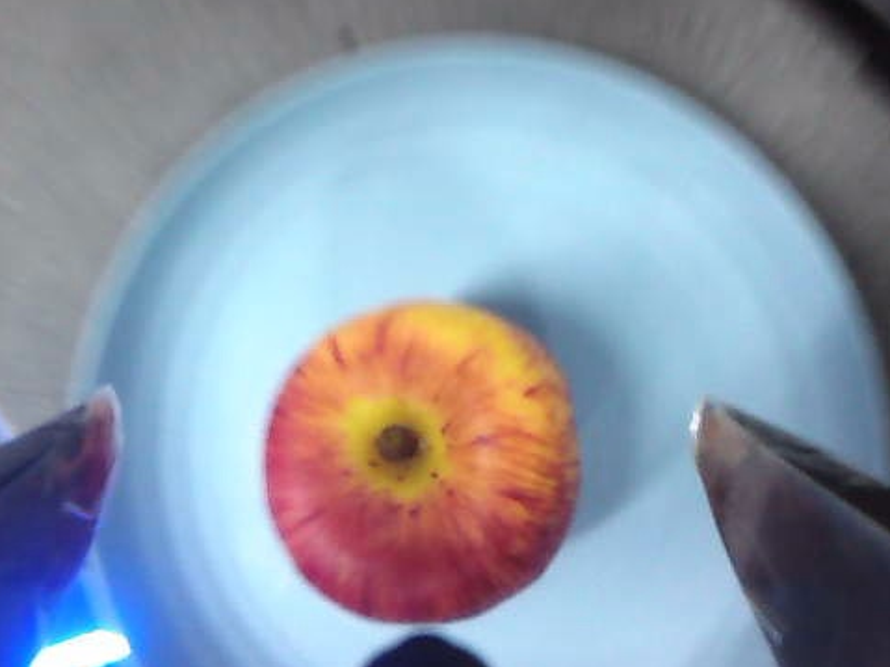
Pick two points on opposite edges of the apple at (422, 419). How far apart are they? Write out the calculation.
True span ≈ 6.1 cm
Edges: (422, 303), (422, 621)
Span in pixels = 621 - 303 = 318 px
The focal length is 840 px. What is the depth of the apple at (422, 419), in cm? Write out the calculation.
Depth = focal length × true span / span in pixels = 840 × 6.1 / 318 = 16.1 cm
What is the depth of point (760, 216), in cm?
20.7
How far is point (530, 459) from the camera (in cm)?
15.8
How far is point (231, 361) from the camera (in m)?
0.234
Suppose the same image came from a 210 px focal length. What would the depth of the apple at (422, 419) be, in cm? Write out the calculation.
Depth = focal length × true span / span in pixels = 210 × 6.1 / 318 = 4.0 cm
